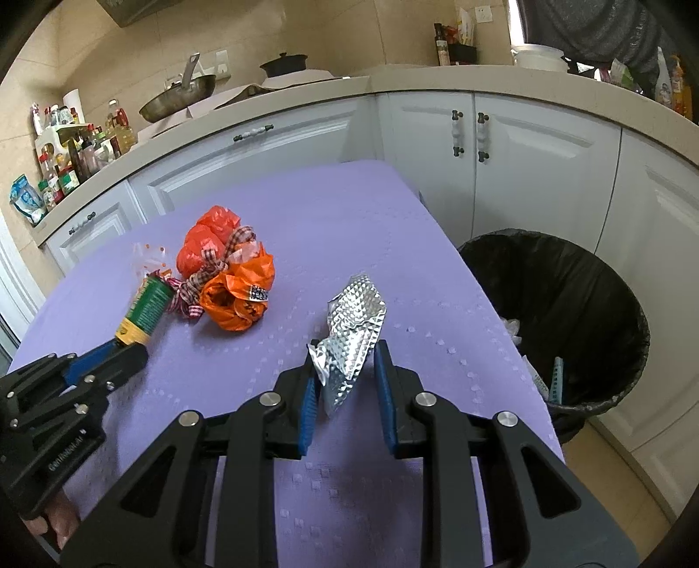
How far is the spot at [536, 291] from where the picture was taken (inches)? Answer: 13.0 inches
depth of the spot at [520, 138]
(in inches) Answer: 15.9 inches
Which is nearest the camera out of the spot at [177, 393] and the spot at [267, 142]? Answer: the spot at [177, 393]
Find the distance between the spot at [162, 211] and the camera. (in inches) Answer: 24.6 inches
Let me know the depth of the spot at [554, 437]. (in inches) Answer: 3.2 inches
